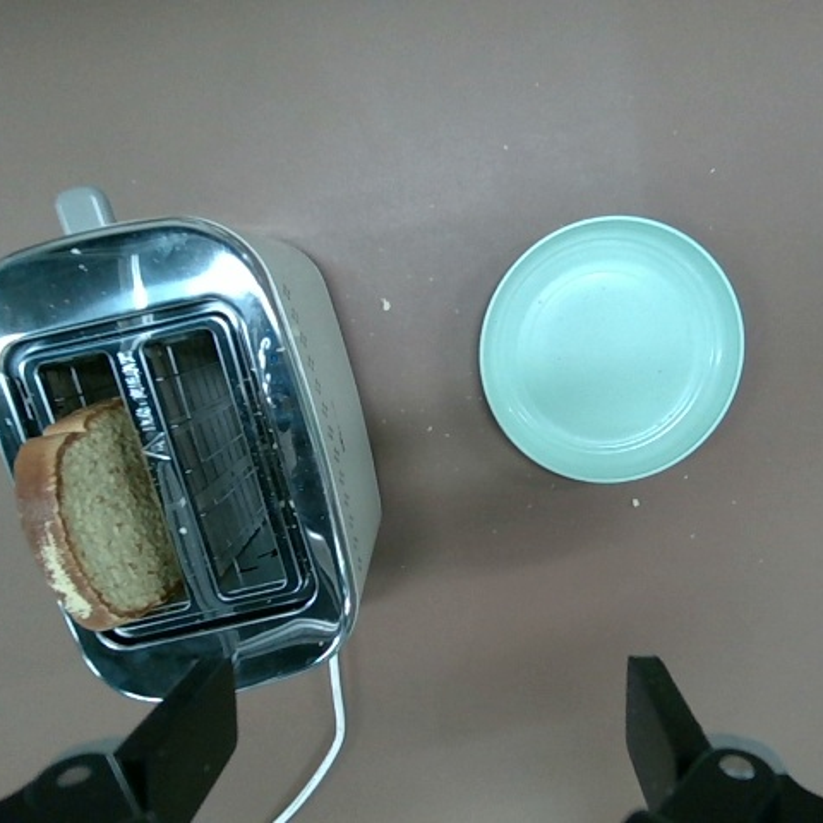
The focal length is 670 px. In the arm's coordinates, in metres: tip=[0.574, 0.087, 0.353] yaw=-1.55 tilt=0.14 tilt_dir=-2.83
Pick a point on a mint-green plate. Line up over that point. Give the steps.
Mint-green plate: pixel (612, 333)
Going straight down, the gripper lands at: (443, 397)
Gap right in the picture ≈ 0.131 m
Gap up in the picture ≈ 0.047 m
Picture right, in the arm's axes = (cos(yaw), sin(yaw)) = (cos(-1.55), sin(-1.55)) = (0.021, -1.000)
Picture up, in the arm's axes = (-sin(yaw), cos(yaw)) = (1.000, 0.021)
Move = gap right × picture right + gap up × picture up = 0.131 × (0.021, -1.000) + 0.047 × (1.000, 0.021) = (0.050, -0.130) m
Goal = tip + move = (0.574, 0.087) + (0.050, -0.130) = (0.624, -0.043) m
Length of the move = √(0.050² + (-0.130)²) = 0.139 m
Lined up before the move (within 0.02 m)? 0.139 ≥ 0.02, so no
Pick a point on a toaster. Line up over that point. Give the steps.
Toaster: pixel (198, 321)
Going straight down, the gripper lands at: (443, 397)
Gap right in the picture ≈ -0.114 m
Gap up in the picture ≈ 0.074 m
Picture right, in the arm's axes = (cos(yaw), sin(yaw)) = (cos(-1.55), sin(-1.55)) = (0.021, -1.000)
Picture up, in the arm's axes = (-sin(yaw), cos(yaw)) = (1.000, 0.021)
Move = gap right × picture right + gap up × picture up = -0.114 × (0.021, -1.000) + 0.074 × (1.000, 0.021) = (0.072, 0.116) m
Goal = tip + move = (0.574, 0.087) + (0.072, 0.116) = (0.646, 0.203) m
Length of the move = √(0.072² + 0.116²) = 0.137 m
Lined up before the move (within 0.02 m)? 0.137 ≥ 0.02, so no
